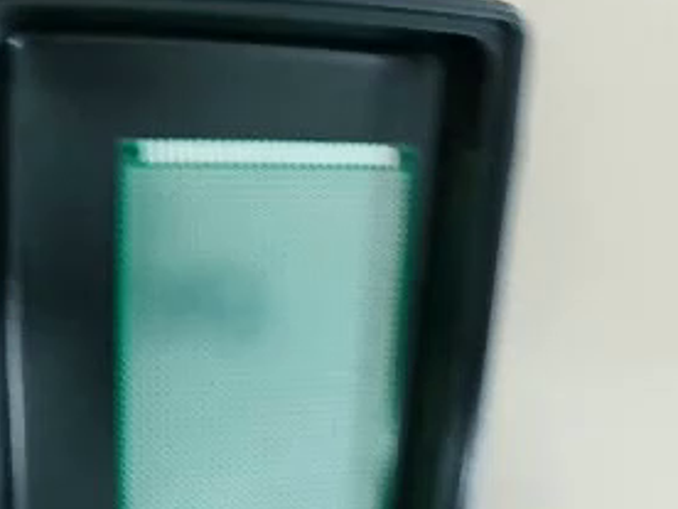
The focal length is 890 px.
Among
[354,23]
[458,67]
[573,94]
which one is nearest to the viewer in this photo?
[354,23]

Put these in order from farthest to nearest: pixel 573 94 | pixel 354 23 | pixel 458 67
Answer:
1. pixel 573 94
2. pixel 458 67
3. pixel 354 23

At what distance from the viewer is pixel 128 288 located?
22.6cm

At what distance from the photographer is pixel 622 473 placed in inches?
11.65

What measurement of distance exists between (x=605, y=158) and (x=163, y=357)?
0.482 feet

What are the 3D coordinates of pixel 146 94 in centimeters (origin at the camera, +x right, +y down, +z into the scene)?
(-4.8, -4.1, 21.7)

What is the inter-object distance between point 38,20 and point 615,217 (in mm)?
181

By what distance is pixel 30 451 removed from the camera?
0.739ft

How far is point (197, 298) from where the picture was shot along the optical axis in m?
0.233

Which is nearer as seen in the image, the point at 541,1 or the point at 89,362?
the point at 89,362

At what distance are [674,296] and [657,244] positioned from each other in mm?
20

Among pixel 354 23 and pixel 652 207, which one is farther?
pixel 652 207

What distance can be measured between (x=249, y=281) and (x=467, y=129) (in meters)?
0.071

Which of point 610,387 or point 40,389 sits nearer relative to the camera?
point 40,389

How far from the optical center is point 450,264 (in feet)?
0.774

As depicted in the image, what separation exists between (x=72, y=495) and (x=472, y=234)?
0.129 metres

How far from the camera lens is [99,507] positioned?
23.5 centimetres

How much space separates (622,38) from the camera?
0.263 metres

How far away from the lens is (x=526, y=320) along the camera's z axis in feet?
0.885

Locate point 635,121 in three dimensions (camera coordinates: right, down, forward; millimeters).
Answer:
(94, -43, 270)

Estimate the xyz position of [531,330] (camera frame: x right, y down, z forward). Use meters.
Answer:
(0.060, 0.023, 0.271)

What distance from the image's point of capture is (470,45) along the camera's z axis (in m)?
0.220
